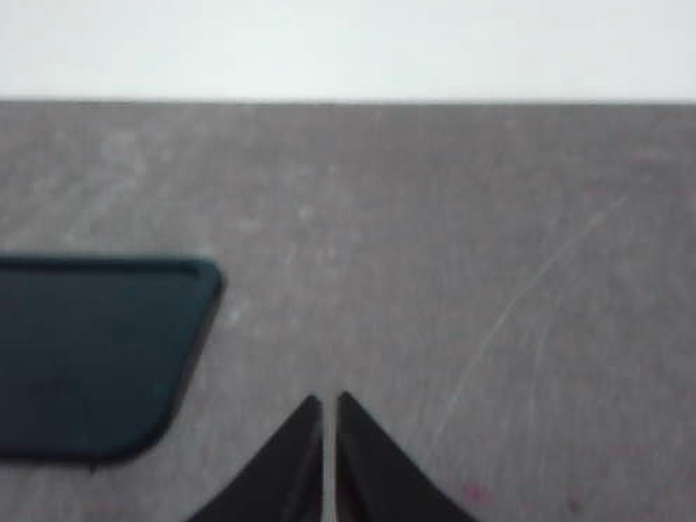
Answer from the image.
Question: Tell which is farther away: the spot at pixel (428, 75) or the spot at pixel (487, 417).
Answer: The spot at pixel (428, 75).

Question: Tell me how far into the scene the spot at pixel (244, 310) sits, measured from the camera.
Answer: 36.1 cm.

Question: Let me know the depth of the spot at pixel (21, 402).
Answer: 29.1 cm.

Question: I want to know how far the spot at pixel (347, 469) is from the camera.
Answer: 9.8 cm.

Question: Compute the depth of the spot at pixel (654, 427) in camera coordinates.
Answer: 28.9 cm.

